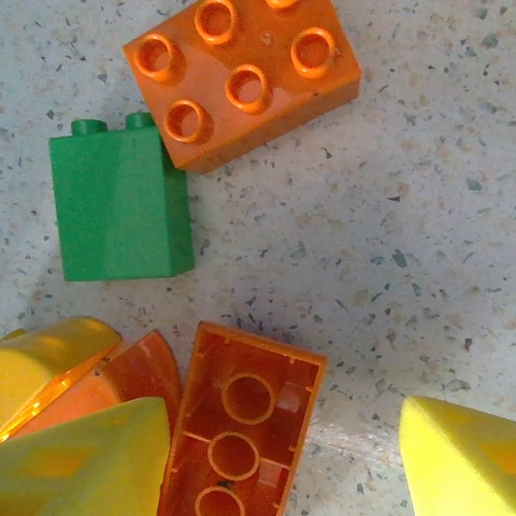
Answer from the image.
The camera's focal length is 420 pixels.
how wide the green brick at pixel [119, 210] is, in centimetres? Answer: 3.5 centimetres
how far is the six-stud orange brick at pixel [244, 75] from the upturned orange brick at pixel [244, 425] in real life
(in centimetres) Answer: 8.2 centimetres
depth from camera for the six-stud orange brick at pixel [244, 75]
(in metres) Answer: 0.092 metres
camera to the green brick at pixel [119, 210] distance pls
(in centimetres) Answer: 10.7 centimetres
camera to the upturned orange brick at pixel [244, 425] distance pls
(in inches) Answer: 4.1 inches
